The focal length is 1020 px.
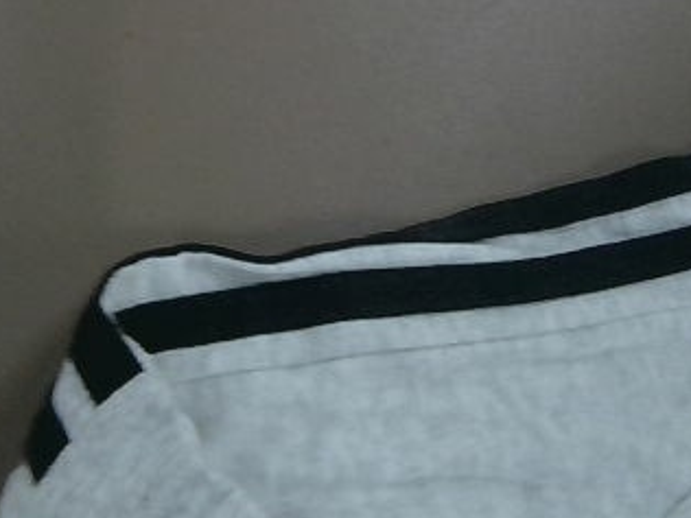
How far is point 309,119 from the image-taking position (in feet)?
0.844

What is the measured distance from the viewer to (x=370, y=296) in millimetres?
248

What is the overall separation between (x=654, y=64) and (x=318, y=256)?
12.0 centimetres

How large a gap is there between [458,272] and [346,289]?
0.030m

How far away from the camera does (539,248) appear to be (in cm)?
26.5

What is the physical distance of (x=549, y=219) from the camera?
0.269 metres

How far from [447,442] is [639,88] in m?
0.117

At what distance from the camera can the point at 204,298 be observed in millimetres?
237

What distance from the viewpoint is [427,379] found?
0.251 metres

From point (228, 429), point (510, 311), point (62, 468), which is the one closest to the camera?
point (62, 468)

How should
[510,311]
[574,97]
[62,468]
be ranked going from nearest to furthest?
[62,468]
[510,311]
[574,97]

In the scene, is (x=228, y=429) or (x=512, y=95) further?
(x=512, y=95)

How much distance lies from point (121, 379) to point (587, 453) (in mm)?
115

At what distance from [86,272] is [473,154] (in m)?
0.104

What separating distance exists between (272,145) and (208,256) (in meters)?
0.034

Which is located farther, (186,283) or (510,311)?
(510,311)

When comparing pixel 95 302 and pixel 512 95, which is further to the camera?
pixel 512 95

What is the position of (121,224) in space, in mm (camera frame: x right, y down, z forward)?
(-53, -8, 238)

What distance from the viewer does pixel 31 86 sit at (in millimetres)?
239

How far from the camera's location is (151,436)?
0.216m

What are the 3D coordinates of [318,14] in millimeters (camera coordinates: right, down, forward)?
(-7, -65, 264)

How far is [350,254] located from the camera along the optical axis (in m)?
0.247

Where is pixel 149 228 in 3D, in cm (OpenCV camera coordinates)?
(-4.6, -0.7, 24.0)
